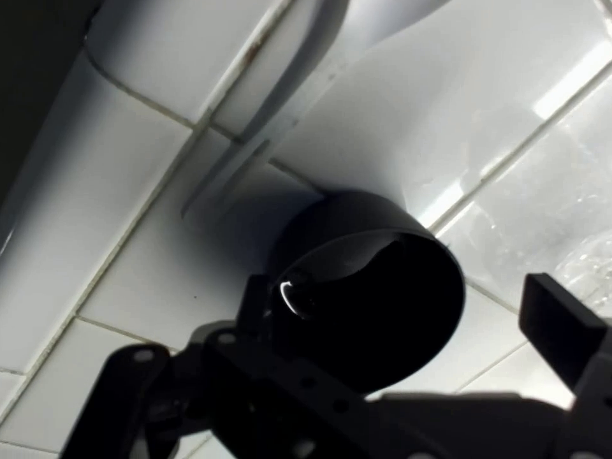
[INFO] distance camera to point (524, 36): 15.8cm
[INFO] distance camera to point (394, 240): 20.3cm
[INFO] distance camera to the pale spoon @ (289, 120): 16.4cm
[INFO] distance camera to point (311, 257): 20.4cm
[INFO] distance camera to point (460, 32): 15.4cm
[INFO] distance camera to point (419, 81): 16.2cm
